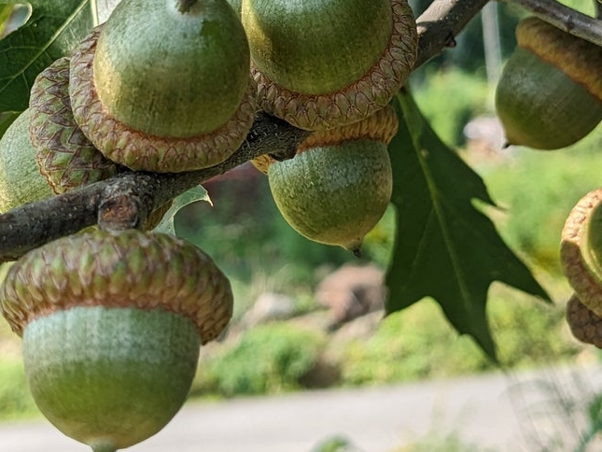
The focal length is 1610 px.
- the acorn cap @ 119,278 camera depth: 157 mm.
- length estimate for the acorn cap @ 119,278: 22 mm.
